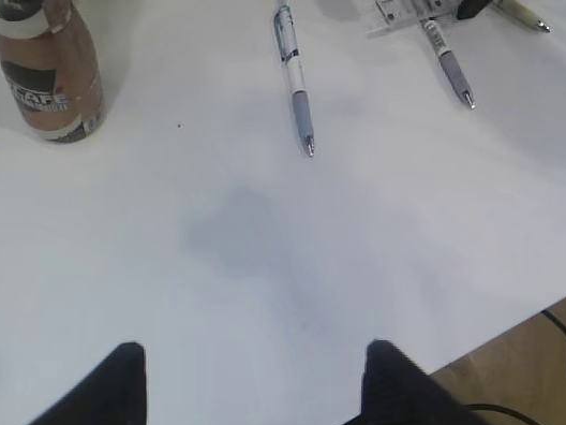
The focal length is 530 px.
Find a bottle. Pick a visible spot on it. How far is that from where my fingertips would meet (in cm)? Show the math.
Where the fingertips would meet: pixel (256, 378), depth ≈ 12.0 cm
Bottle: pixel (46, 53), depth ≈ 29.9 cm
Forward = object depth - fingertip depth = 29.9 - 12.0 = 17.9 cm
Right of the fingertips ≈ -11.5 cm
Down from the fingertips ≈ -13.6 cm
Straight-line distance = √(forward² + right² + down²) = √(17.9² + (-11.5)² + (-13.6)²) = 25.3 cm
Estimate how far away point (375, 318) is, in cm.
38.6
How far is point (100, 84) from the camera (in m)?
0.363
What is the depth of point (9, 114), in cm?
38.7
